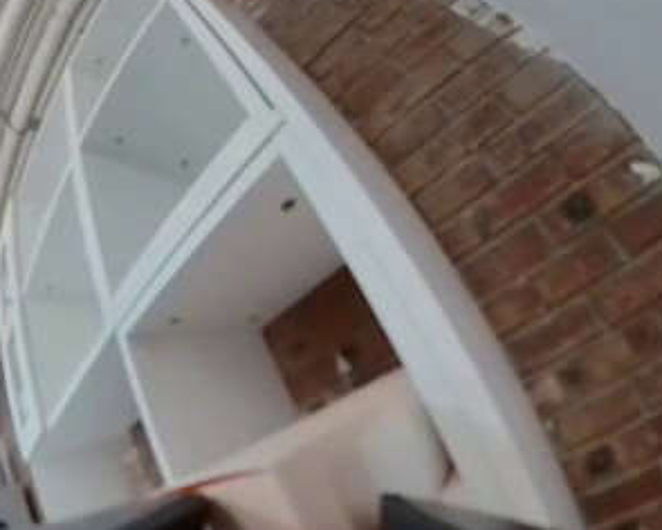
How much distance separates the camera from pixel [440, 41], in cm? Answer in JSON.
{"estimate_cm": 51.5}
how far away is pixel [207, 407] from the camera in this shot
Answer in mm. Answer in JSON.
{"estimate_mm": 338}
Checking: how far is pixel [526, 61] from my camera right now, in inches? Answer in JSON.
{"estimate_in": 17.7}
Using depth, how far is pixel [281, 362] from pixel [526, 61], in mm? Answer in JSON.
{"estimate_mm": 619}
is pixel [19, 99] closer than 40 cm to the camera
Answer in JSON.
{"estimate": false}
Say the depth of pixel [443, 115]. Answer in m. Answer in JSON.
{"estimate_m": 0.502}
